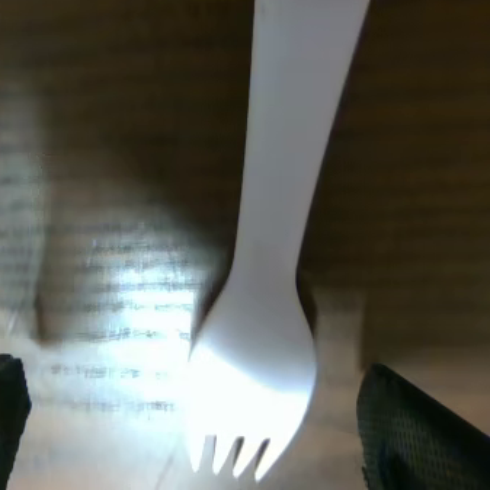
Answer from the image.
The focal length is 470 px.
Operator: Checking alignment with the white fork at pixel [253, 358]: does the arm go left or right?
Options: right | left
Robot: right
